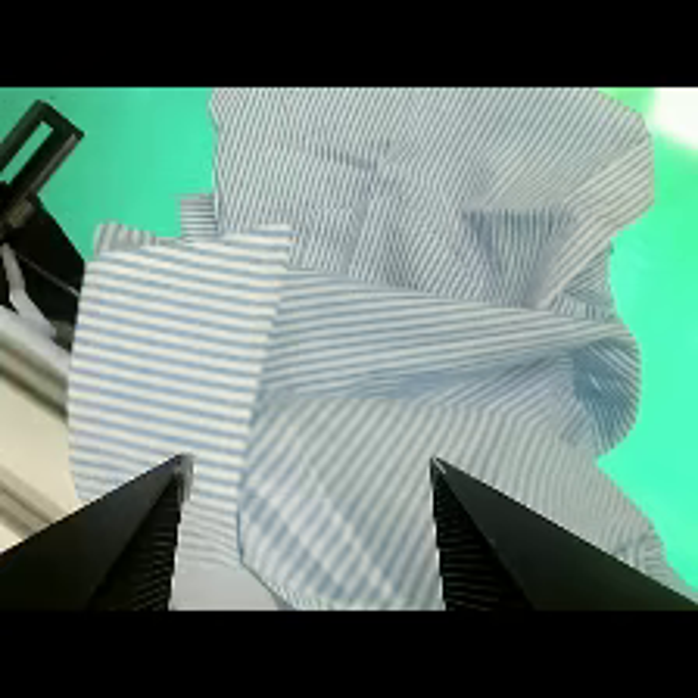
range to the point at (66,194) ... 54.2 cm.
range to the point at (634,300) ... 42.7 cm.
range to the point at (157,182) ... 52.0 cm.
